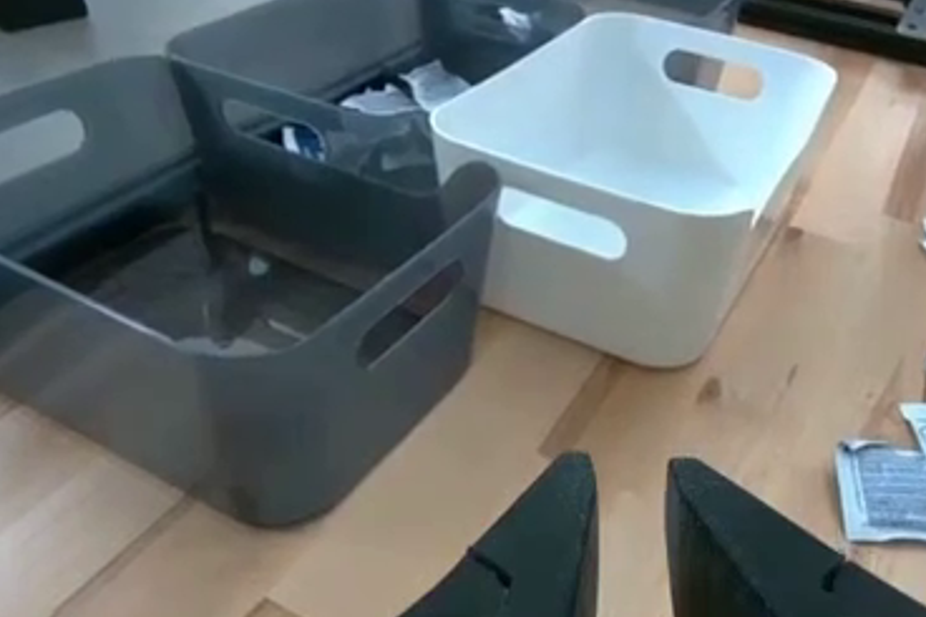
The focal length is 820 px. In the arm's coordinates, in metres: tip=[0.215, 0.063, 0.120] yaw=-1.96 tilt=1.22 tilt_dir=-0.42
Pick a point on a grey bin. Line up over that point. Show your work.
Grey bin: pixel (164, 278)
Where the gripper would land: below the picture
Offset right in the picture ≈ -0.187 m
Offset up in the picture ≈ 0.241 m
Picture right, in the arm's axes = (cos(yaw), sin(yaw)) = (cos(-1.96), sin(-1.96)) = (-0.379, -0.925)
Picture up, in the arm's axes = (-sin(yaw), cos(yaw)) = (0.925, -0.379)
Move = offset right × picture right + offset up × picture up = -0.187 × (-0.379, -0.925) + 0.241 × (0.925, -0.379) = (0.294, 0.082) m
New position = tip + move = (0.215, 0.063) + (0.294, 0.082) = (0.509, 0.145) m
Distance to move = √(0.294² + 0.082²) = 0.305 m
Lined up to begin with (within 0.02 m)? 0.305 ≥ 0.02, so no
